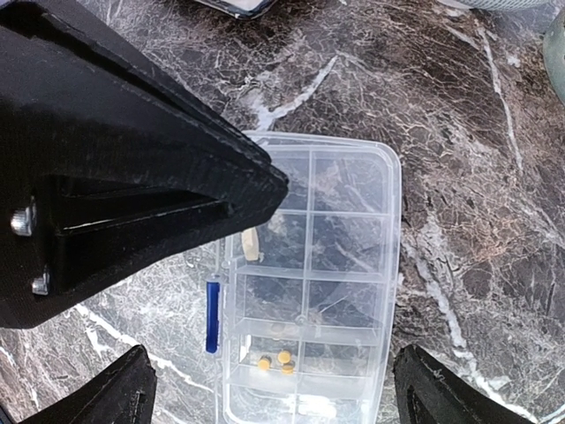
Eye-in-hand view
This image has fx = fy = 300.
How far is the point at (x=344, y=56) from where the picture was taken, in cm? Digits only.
13.1
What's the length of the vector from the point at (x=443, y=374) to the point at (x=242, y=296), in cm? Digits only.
9.2
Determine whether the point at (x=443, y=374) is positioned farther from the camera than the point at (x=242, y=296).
Nope
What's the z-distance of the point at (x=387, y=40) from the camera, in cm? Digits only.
12.7
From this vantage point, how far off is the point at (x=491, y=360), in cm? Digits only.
10.9
